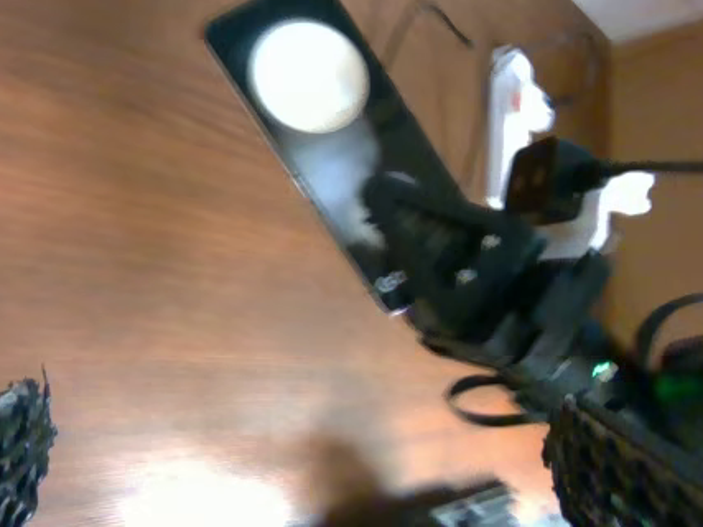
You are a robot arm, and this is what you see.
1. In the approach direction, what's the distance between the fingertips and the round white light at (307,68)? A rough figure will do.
Approximately 188 millimetres.
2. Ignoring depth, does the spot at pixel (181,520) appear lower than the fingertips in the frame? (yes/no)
Yes.
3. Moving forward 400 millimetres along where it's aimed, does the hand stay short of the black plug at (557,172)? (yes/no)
No.
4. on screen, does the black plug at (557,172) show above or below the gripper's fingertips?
Above.
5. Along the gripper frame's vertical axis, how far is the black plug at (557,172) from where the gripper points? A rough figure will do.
Down by 21 millimetres.
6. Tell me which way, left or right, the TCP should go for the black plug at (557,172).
Right.
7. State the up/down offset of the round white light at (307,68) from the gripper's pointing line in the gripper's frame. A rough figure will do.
Up by 31 millimetres.
